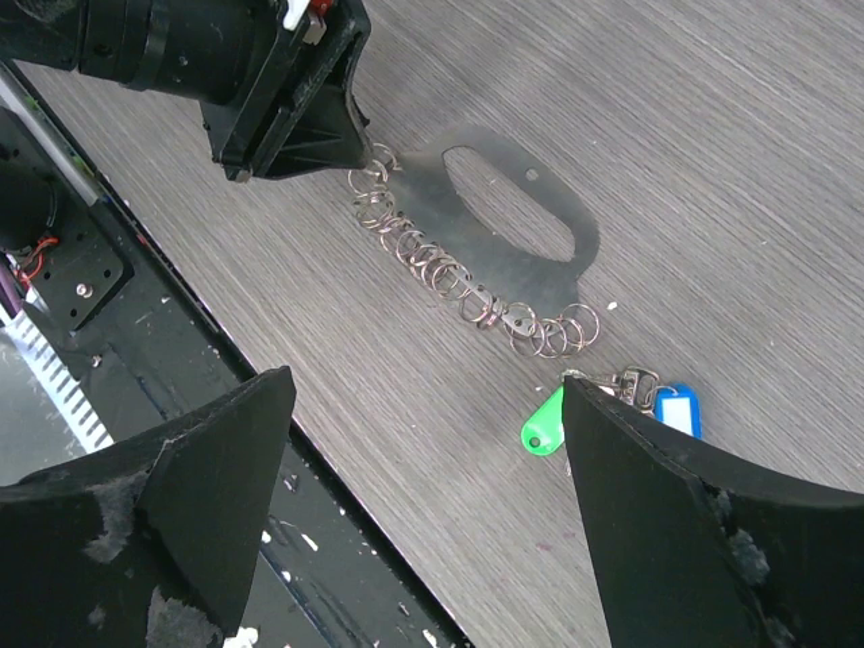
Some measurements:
<question>In image coordinates, is the blue tag located at (677, 408) located right or left of the green tag located at (544, 428)?</question>
<answer>right</answer>
<question>Assess: does a 5 inches forward motion of the gripper leave the fingertips short of the blue tag located at (677, 408)? (Y/N)</question>
<answer>N</answer>
<question>In the direction the gripper is pointing, would moving 1 inch leave the fingertips short of the green tag located at (544, 428)? (Y/N)</question>
<answer>Y</answer>
